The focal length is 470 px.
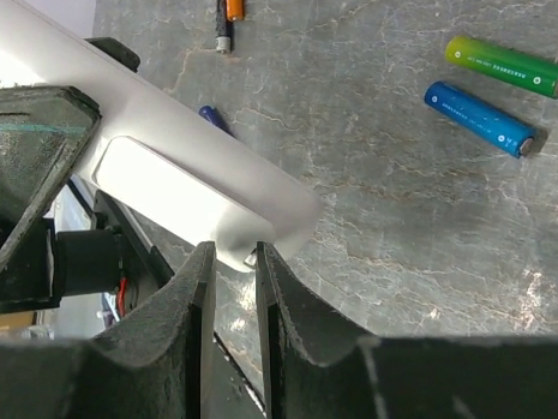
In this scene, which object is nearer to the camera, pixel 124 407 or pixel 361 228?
pixel 124 407

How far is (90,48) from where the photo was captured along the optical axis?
0.135m

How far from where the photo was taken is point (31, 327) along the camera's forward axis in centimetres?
75.7

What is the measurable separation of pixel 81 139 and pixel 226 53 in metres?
0.207

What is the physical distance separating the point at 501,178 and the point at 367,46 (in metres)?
0.088

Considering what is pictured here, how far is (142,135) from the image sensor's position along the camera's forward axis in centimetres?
13.7

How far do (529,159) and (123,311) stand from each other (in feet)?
1.299

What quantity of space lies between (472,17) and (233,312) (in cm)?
22.3

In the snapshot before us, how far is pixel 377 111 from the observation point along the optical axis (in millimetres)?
217

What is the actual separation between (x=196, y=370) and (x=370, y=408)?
0.173 feet

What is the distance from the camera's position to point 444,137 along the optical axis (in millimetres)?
191

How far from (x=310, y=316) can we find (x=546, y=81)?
117mm

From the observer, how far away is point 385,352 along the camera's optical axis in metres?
0.036

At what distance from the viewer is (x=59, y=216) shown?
64.4cm

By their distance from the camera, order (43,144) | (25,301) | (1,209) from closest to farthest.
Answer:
(43,144), (1,209), (25,301)

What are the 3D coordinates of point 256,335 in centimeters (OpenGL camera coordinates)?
(-1.5, -7.9, -29.7)

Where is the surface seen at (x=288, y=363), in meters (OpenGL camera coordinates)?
(0.001, -0.021, -0.067)

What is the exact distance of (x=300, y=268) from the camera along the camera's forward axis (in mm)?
262

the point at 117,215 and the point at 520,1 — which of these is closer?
the point at 520,1

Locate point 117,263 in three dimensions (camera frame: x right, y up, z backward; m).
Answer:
(-0.155, -0.052, -0.438)

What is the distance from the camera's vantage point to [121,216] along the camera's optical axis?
470 mm

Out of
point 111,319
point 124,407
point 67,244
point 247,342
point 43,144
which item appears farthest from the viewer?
point 111,319

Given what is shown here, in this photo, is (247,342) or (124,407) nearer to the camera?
(124,407)
